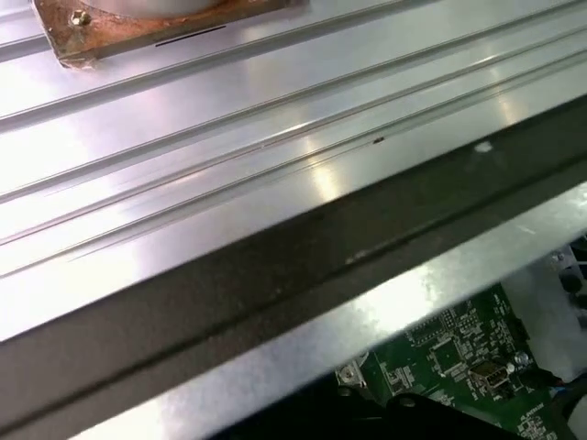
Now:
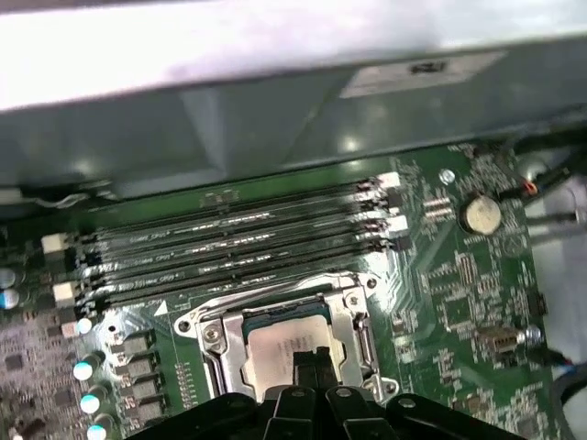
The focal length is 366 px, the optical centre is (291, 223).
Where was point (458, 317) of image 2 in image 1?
[449, 362]
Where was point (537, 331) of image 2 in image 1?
[525, 355]
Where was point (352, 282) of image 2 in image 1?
hidden
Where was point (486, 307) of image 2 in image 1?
[472, 345]
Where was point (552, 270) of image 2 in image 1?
[524, 290]
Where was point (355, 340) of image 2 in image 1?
hidden
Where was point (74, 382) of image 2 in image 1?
out of view
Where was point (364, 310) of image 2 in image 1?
[360, 380]
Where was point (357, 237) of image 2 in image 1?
hidden
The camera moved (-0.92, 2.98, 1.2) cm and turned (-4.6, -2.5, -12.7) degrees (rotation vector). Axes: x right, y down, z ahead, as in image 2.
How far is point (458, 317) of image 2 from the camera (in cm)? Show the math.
Match in image 1: (449, 362)
Lens distortion: small
Corrected for the turn = (449, 362) rotated by (4.6, 2.5, 12.7) degrees = (432, 364)
Shift in y = 364 - 317 = 47 px
Pixels from centre = 364 - 223 = 141 px
Depth = (focal length * move down - pixels from centre * move ahead) / shift = (366 * 2.98 - 141 * 1.2) / 47 = (1090.68 - 169.2) / 47 = 921.48 / 47 = 19.6 cm
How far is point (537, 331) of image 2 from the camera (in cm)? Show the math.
Match in image 1: (525, 355)
Lens distortion: small
Corrected for the turn = (525, 355) rotated by (4.6, 2.5, 12.7) degrees = (508, 375)
Shift in y = 375 - 331 = 44 px
Pixels from centre = 375 - 223 = 152 px
Depth = (focal length * move down - pixels from centre * move ahead) / shift = (366 * 2.98 - 152 * 1.2) / 44 = (1090.68 - 182.4) / 44 = 908.28 / 44 = 20.6 cm
